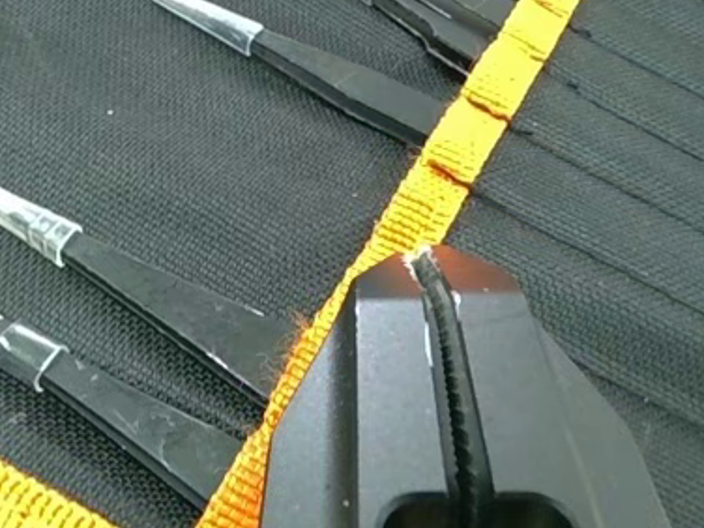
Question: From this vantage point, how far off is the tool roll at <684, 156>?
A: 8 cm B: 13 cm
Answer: B

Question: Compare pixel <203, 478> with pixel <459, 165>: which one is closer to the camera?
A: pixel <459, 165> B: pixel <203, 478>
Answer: B

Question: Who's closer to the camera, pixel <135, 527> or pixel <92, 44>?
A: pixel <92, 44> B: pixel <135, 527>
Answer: B

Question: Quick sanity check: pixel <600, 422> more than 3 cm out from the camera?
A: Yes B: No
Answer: A

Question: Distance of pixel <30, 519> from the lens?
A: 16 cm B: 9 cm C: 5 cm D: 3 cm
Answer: B

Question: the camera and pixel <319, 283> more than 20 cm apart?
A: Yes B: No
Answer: B

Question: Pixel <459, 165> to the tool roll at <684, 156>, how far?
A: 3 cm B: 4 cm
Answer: B

